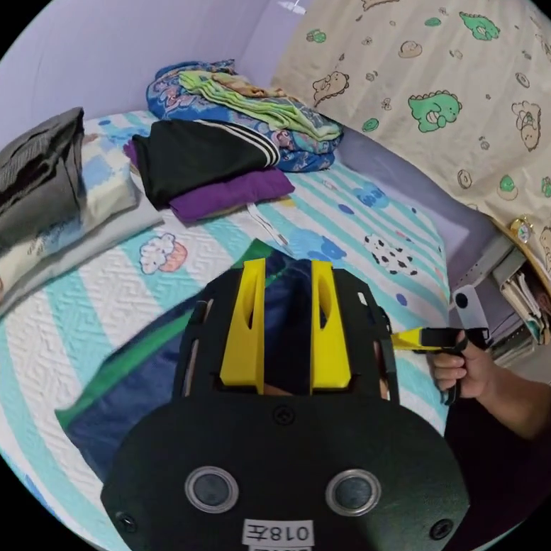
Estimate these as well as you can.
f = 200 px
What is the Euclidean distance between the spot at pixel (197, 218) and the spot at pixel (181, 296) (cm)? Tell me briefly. Approximately 16.3cm.
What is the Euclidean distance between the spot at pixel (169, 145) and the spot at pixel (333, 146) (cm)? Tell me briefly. Approximately 90.7cm.
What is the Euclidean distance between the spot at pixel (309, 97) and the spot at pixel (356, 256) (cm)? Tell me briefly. Approximately 104.9cm.
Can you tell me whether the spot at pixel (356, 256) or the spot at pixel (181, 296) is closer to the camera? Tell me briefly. Going with the spot at pixel (181, 296).
